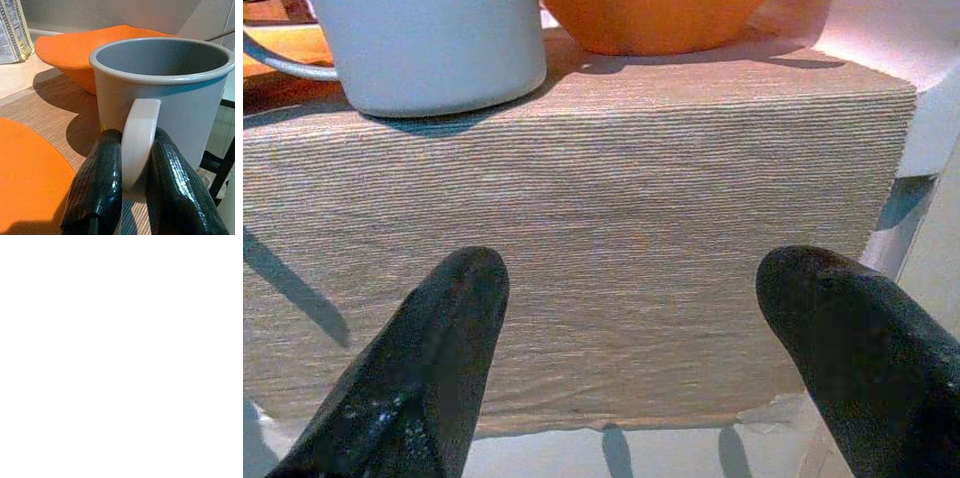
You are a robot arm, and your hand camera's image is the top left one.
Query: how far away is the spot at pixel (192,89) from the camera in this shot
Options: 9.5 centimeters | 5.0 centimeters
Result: 9.5 centimeters
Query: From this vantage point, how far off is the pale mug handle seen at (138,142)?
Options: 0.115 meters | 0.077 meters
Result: 0.077 meters
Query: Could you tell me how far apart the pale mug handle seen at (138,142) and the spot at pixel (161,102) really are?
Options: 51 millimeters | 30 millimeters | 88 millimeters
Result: 30 millimeters
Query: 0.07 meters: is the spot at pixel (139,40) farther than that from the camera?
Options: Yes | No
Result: Yes
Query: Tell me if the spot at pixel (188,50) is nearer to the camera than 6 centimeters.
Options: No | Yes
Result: No
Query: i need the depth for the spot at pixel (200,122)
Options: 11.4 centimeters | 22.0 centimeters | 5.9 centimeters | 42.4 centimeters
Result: 11.4 centimeters
